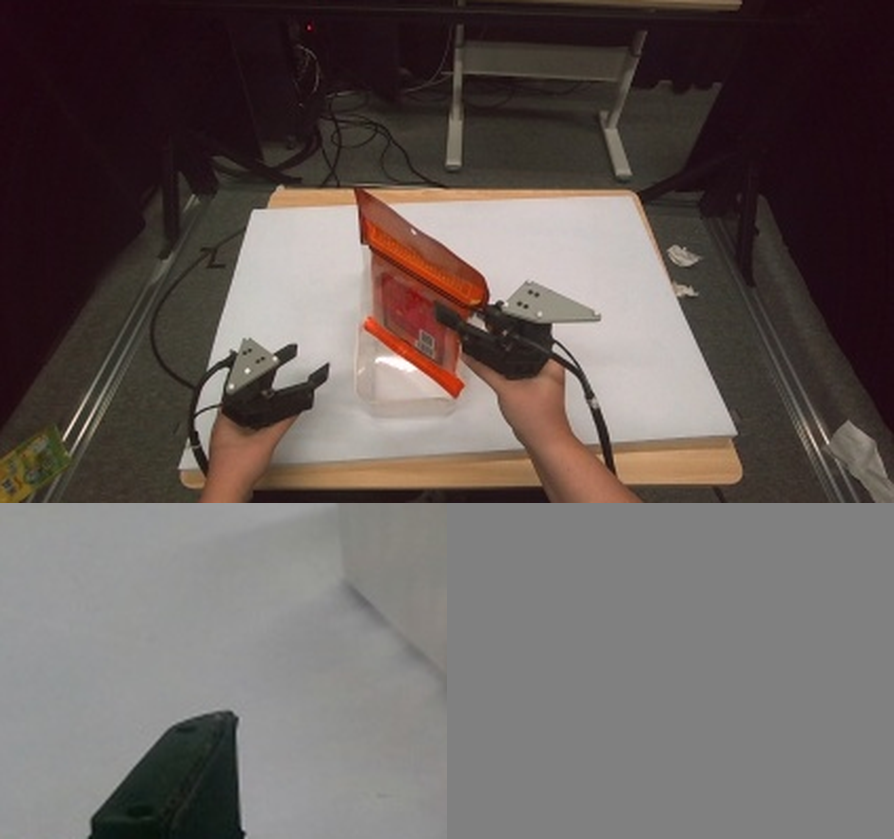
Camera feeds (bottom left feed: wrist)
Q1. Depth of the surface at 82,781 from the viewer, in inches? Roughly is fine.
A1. 8 in

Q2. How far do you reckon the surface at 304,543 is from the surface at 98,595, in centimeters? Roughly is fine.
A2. 10 cm

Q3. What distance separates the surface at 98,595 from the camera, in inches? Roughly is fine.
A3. 11 in

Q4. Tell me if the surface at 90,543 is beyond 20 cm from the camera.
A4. yes

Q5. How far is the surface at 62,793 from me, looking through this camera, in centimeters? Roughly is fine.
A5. 21 cm

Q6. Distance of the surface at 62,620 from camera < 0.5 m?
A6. yes

